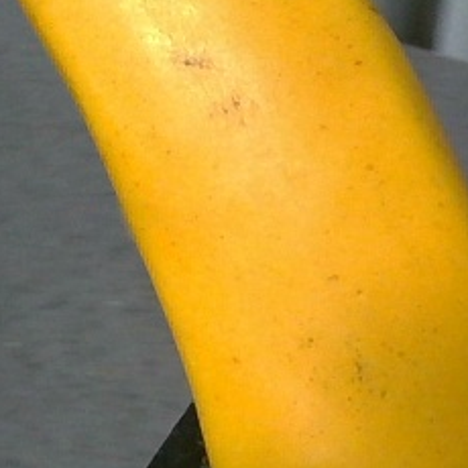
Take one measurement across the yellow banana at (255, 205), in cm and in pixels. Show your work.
True span ≈ 3.2 cm
Endpoints: (139, 248), (443, 138)
Apparent span = √((443 − 139)² + (248 − 138)²) = 323 px
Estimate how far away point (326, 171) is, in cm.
7.4
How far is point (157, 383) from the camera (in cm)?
30.5
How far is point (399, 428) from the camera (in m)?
0.07
